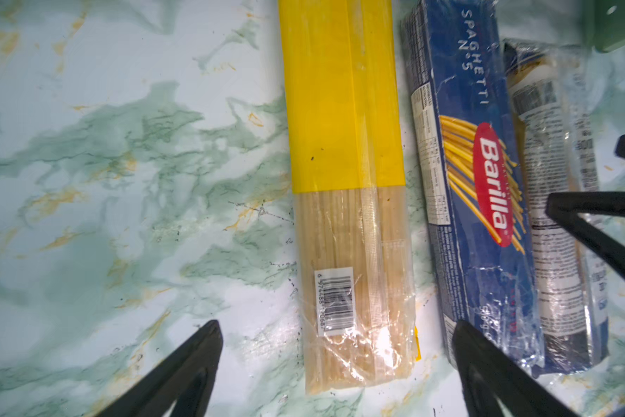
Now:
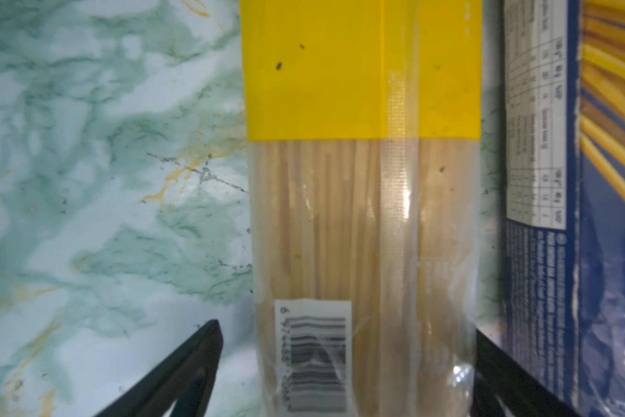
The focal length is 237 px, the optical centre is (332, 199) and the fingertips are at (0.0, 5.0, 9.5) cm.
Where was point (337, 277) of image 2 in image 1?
[345, 255]
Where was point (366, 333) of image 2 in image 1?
[360, 282]
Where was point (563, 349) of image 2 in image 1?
[459, 287]
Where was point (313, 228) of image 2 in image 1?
[331, 232]
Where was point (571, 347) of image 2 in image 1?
[462, 284]
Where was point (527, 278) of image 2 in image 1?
[440, 253]
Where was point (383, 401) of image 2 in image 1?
[372, 317]
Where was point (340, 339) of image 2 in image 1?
[348, 287]
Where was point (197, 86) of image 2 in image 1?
[257, 163]
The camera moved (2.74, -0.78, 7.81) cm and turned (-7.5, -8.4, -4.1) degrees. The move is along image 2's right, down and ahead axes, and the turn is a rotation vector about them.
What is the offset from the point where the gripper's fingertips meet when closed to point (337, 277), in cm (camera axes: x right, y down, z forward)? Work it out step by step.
In image 1: (345, 255)
Lens distortion: small
Corrected for the turn = (345, 255) rotated by (7.5, 8.4, 4.1) degrees = (377, 226)
Disparity in y = 226 - 277 = -51 px
Pixels from centre = 226 - 199 = 27 px
Depth = (focal length * move down - pixels from centre * move ahead) / disparity = (237 * (-0.78) - 27 * 7.81) / (-51) = (-184.86 - 210.87) / (-51) = -395.73 / (-51) = 7.8 cm
Right of the camera: about 0.2 cm
Down from the camera: about 2.4 cm
Offset = (right, down, depth) - fingertips = (0.2, 2.4, 7.8) - (0.0, 5.0, 9.5) = (0.2, -2.6, -1.7) cm
Is that point where the fingertips would close? no
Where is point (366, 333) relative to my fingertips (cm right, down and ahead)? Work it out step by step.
In image 1: (360, 282)
Lens distortion: small
Corrected for the turn = (360, 282) rotated by (7.5, 8.4, 4.1) degrees = (389, 253)
Disparity in y = 253 - 333 = -80 px
Pixels from centre = 253 - 199 = 54 px
Depth = (focal length * move down - pixels from centre * move ahead) / disparity = (237 * (-0.78) - 54 * 7.81) / (-80) = (-184.86 - 421.74) / (-80) = -606.6 / (-80) = 7.6 cm
Right of the camera: about 1.1 cm
Down from the camera: about 4.1 cm
Offset = (right, down, depth) - fingertips = (1.1, 4.1, 7.6) - (0.0, 5.0, 9.5) = (1.1, -0.9, -1.9) cm
Is that point where the fingertips would close? maybe
